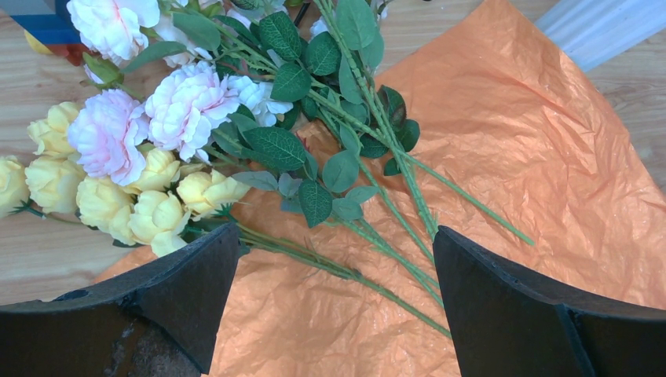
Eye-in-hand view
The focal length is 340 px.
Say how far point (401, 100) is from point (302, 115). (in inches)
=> 4.1
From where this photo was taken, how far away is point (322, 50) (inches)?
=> 11.8
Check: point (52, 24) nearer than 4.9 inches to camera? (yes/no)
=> No
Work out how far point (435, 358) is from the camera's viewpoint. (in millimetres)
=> 337
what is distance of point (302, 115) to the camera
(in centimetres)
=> 34.8
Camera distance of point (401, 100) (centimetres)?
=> 35.1
